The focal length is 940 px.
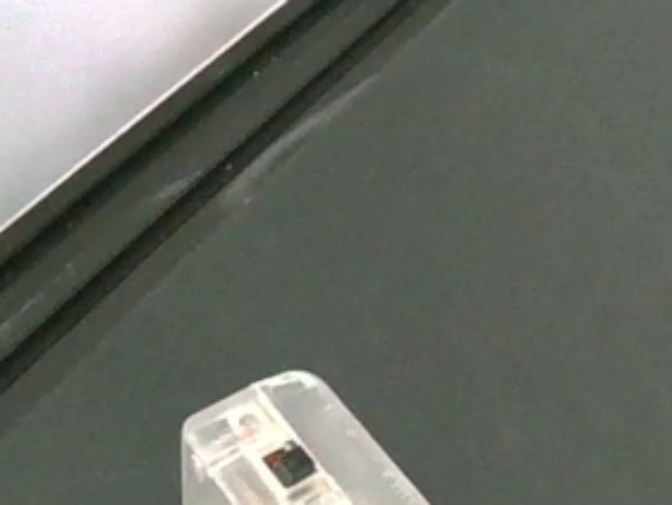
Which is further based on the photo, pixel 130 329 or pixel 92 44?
pixel 92 44

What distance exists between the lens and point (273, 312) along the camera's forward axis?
0.33 m

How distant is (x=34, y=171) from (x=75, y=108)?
0.093 ft

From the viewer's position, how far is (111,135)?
15.93 inches

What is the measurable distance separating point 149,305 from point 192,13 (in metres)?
0.15

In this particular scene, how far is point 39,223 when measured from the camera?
1.163 ft

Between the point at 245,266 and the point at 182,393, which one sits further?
the point at 245,266

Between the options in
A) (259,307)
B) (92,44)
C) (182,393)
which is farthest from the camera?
(92,44)

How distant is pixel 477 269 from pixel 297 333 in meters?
0.08

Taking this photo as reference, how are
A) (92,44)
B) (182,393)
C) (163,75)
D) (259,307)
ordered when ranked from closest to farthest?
(182,393) → (259,307) → (92,44) → (163,75)

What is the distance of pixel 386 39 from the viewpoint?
436mm

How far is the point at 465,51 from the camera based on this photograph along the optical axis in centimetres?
42.9

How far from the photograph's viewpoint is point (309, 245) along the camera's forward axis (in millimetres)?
346

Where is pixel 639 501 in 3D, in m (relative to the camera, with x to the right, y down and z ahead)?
(0.107, 0.087, 0.319)

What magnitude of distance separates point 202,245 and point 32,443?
0.303 ft

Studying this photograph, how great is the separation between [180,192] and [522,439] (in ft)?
0.51

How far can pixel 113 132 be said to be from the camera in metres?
0.41

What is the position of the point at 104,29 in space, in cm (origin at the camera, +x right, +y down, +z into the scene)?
(-8.4, -7.9, 35.7)

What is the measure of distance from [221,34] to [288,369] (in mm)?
192

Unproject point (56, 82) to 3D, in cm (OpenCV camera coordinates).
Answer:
(-10.0, -6.0, 34.9)

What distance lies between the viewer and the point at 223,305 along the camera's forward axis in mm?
322

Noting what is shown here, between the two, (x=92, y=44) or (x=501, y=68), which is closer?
(x=92, y=44)

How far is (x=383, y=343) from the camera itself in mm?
330
